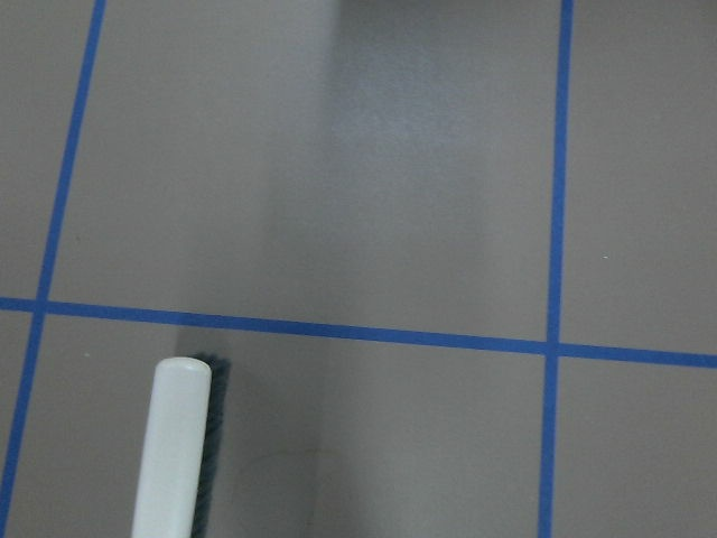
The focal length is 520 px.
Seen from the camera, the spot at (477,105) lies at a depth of 0.422 m.
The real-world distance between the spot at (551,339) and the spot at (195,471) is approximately 0.272 m.
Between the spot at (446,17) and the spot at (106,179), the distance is 0.310 m.
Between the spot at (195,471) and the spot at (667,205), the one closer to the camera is the spot at (195,471).
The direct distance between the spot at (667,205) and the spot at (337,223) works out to 0.260 m.
